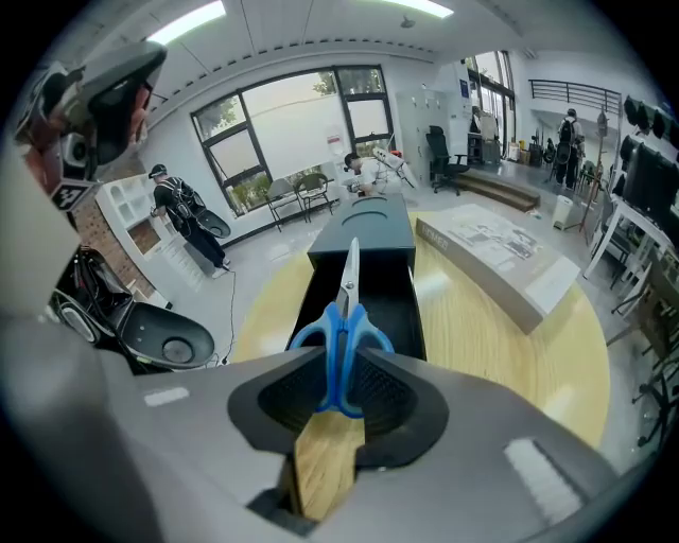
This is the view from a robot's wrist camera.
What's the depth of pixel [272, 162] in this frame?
238.8 cm
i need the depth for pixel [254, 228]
274.8 cm
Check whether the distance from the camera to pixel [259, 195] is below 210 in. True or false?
true
